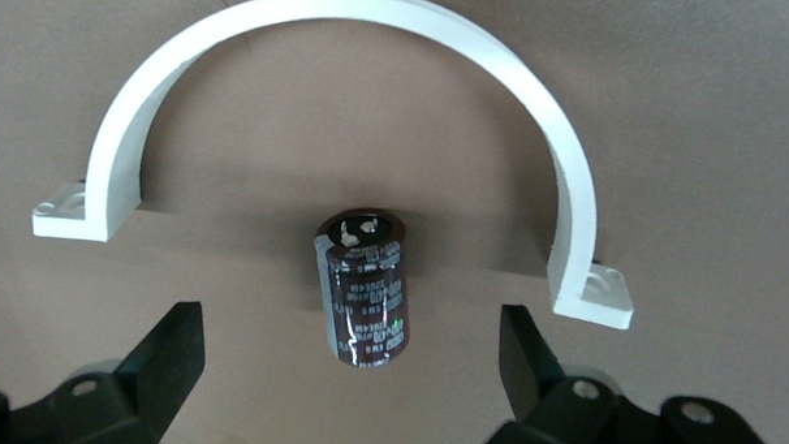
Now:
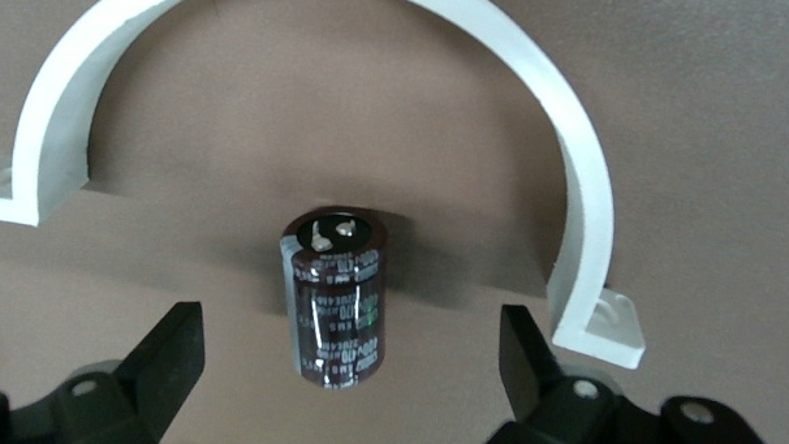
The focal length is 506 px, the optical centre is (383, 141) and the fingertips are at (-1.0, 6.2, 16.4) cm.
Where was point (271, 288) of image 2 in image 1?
[303, 283]
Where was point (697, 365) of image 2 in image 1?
[681, 324]
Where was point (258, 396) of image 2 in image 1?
[297, 384]
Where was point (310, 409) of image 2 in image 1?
[345, 393]
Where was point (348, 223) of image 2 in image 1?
[371, 221]
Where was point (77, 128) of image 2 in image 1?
[133, 156]
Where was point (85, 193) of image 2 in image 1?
[138, 212]
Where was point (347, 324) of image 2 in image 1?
[377, 307]
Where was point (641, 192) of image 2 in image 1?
[620, 177]
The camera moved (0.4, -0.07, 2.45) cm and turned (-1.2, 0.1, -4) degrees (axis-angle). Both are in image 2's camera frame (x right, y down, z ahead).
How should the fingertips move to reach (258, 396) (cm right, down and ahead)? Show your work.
Same point in image 1: (297, 384)
Lens distortion: small
With the camera's turn undone = (297, 384) rotated by (1.2, -0.1, 4) degrees = (281, 365)
Shift in y = 365 - 396 = -31 px
Pixels from centre = 365 - 141 = 224 px
Depth = (focal length * move down - pixels from centre * move ahead) / shift = (506 * (-0.07) - 224 * 2.45) / (-31) = (-35.42 - 548.8) / (-31) = -584.22 / (-31) = 18.8 cm
Right of the camera = (x - centre x) * depth / focal length = (258 - 383) * 18.8 / 506 = -4.6 cm
Down from the camera = (y - centre y) * depth / focal length = (396 - 141) * 18.8 / 506 = 9.5 cm
From the fingertips = (right, down, depth) - fingertips = (-4.6, 9.5, 18.8) - (-1.0, 6.2, 16.4) = (-3.6, 3.3, 2.4) cm
Would the fingertips close on that exact spot? no
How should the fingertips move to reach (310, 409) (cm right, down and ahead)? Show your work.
Same point in image 1: (345, 393)
Lens distortion: small
With the camera's turn undone = (345, 393) rotated by (1.2, -0.1, 4) degrees = (328, 377)
Shift in y = 377 - 409 = -32 px
Pixels from centre = 377 - 141 = 236 px
Depth = (focal length * move down - pixels from centre * move ahead) / shift = (506 * (-0.07) - 236 * 2.45) / (-32) = (-35.42 - 578.2) / (-32) = -613.62 / (-32) = 19.2 cm
Right of the camera = (x - centre x) * depth / focal length = (310 - 383) * 19.2 / 506 = -2.8 cm
Down from the camera = (y - centre y) * depth / focal length = (409 - 141) * 19.2 / 506 = 10.2 cm
From the fingertips = (right, down, depth) - fingertips = (-2.8, 10.2, 19.2) - (-1.0, 6.2, 16.4) = (-1.8, 4.0, 2.8) cm
Would the fingertips close on that exact spot? no
